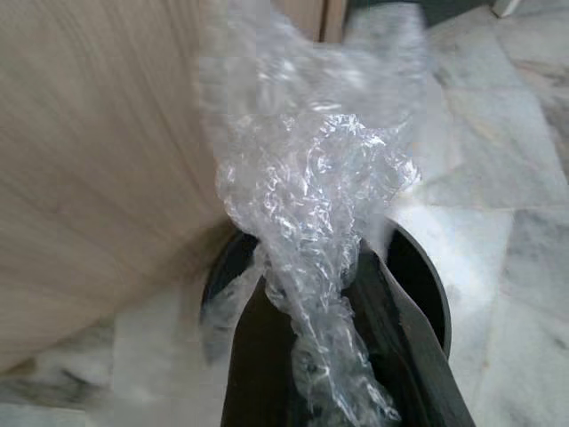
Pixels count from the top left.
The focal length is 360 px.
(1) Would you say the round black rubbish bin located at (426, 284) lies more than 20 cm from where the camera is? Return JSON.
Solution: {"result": true}
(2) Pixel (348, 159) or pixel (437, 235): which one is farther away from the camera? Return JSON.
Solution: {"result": "pixel (437, 235)"}
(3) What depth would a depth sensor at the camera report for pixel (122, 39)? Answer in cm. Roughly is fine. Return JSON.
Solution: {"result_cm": 21}
